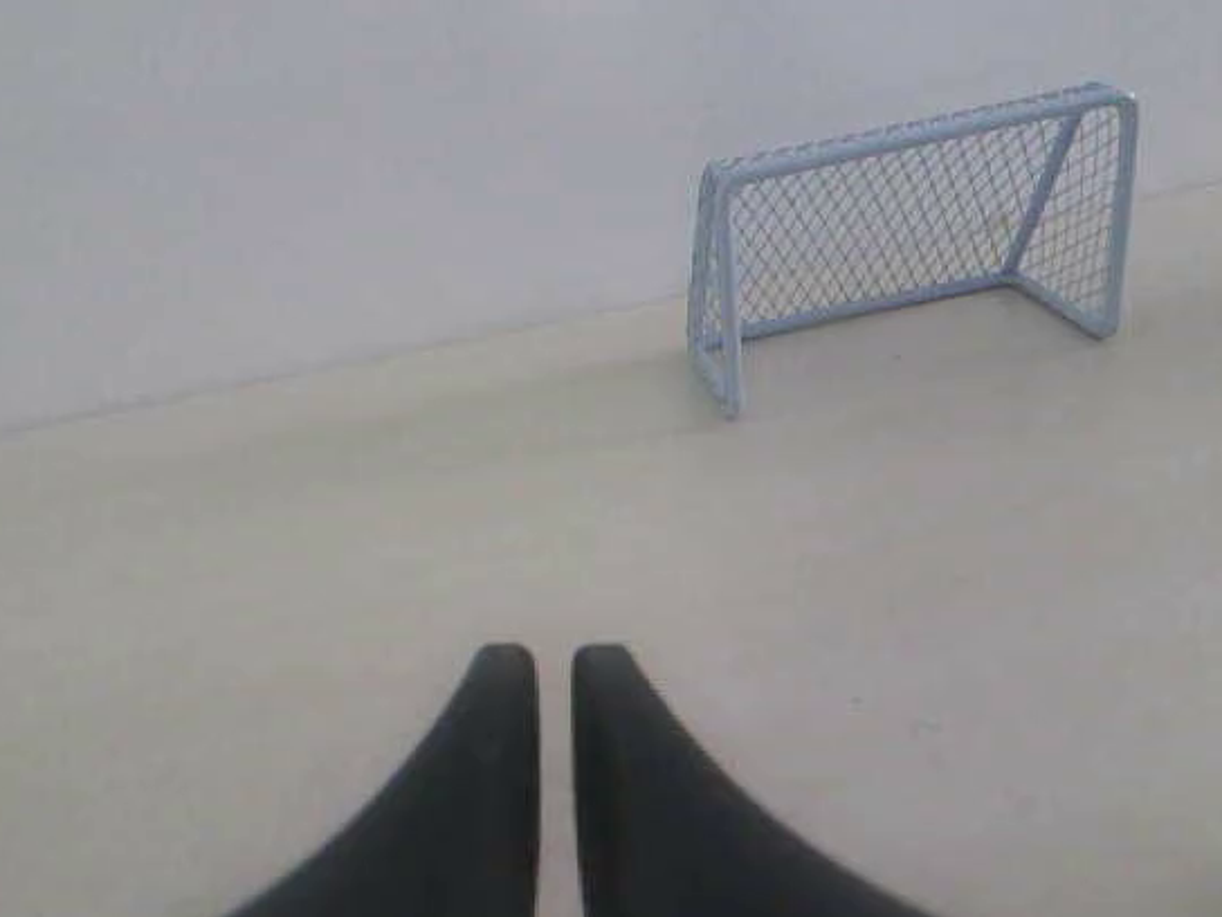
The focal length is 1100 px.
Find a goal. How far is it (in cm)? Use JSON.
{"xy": [915, 230], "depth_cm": 63.7}
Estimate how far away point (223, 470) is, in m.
0.590
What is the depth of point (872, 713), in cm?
37.1
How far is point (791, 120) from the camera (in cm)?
66.0
